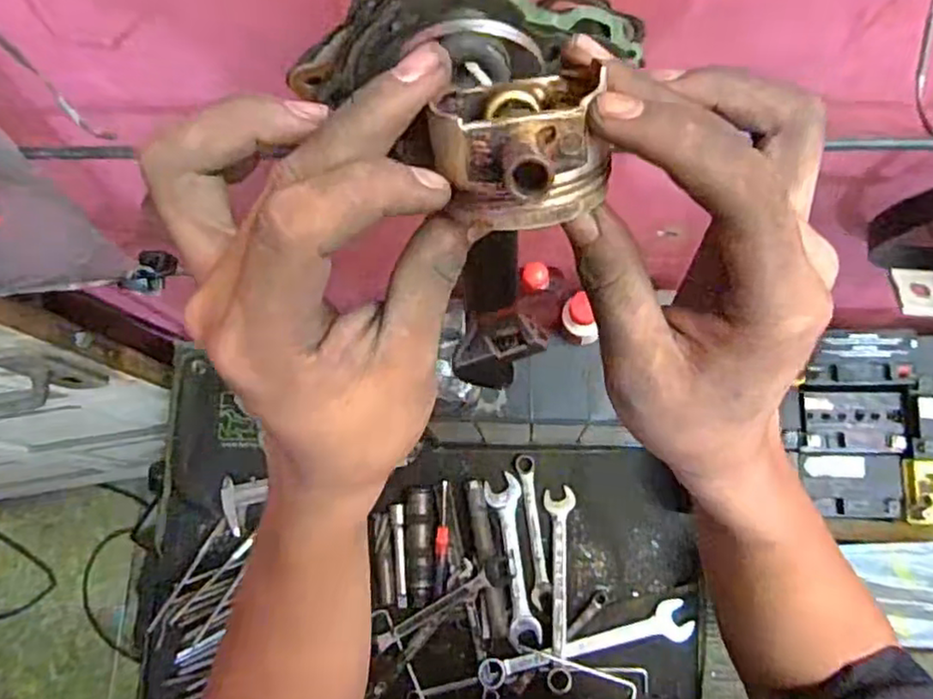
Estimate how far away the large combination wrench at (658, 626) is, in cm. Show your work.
Edges: (479, 670), (694, 618)
Real span parallel to the image plane ≈ 25.4 cm
Apparent span = √((694 - 479)² + (670 - 618)²) = 221 px
Focal length ≈ 670 px
Distance = focal length × real span / apparent span = 670 × 25.4 / 221 = 77.0 cm
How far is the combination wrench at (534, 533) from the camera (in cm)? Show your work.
Edges: (523, 454), (543, 614)
Real span parallel to the image plane ≈ 19.4 cm
Apparent span = √((543 - 523)² + (614 - 454)²) = 161 px
Distance = focal length × real span / apparent span = 670 × 19.4 / 161 = 80.7 cm
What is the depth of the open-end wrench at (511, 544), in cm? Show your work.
Edges: (504, 472), (530, 645)
Real span parallel to the image plane ≈ 20.8 cm
Apparent span = √((530 - 504)² + (645 - 472)²) = 175 px
Distance = focal length × real span / apparent span = 670 × 20.8 / 175 = 79.6 cm
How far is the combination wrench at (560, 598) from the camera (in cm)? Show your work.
Edges: (562, 487), (561, 693)
Real span parallel to the image plane ≈ 24.2 cm
Apparent span = √((562 - 561)² + (693 - 487)²) = 206 px
Distance = focal length × real span / apparent span = 670 × 24.2 / 206 = 78.7 cm
